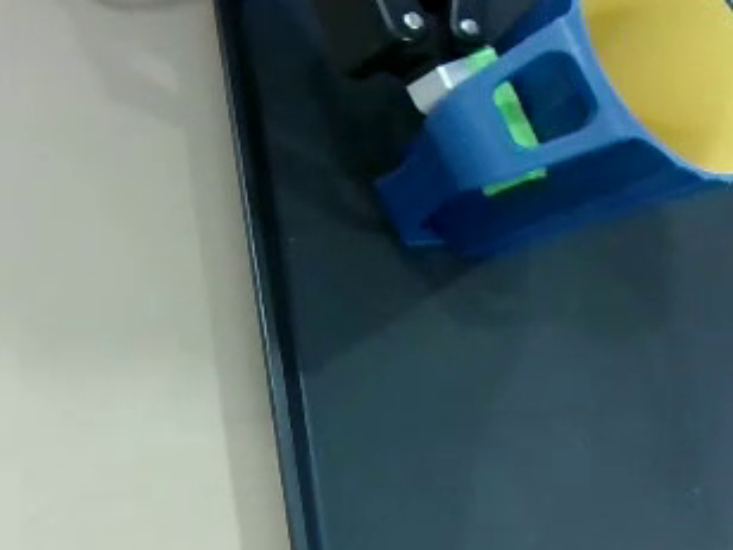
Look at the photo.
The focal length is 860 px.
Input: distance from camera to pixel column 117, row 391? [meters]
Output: About 0.261 meters
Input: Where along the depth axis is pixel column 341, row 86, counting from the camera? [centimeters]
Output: About 31.9 centimeters
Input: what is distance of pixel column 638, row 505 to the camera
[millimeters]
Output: About 328 millimeters
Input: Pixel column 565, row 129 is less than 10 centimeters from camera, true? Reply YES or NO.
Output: NO
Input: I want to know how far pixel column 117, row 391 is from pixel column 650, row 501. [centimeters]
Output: About 21.5 centimeters
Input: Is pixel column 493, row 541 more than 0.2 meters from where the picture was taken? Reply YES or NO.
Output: YES
